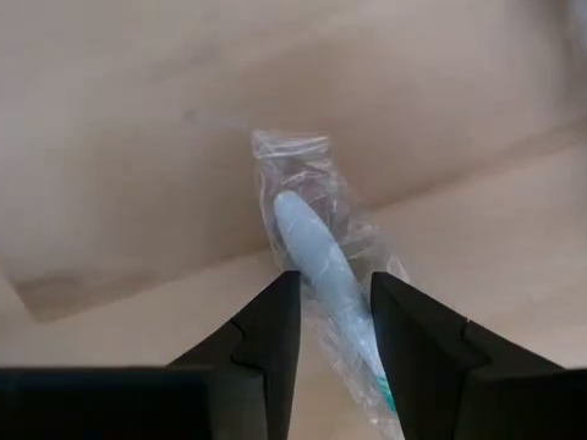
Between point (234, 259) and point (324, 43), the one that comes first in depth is point (324, 43).
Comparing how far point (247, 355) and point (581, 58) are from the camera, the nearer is point (247, 355).
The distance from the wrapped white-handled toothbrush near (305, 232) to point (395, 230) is 3.0 cm.
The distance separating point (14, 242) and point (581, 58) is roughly 16.2 cm.
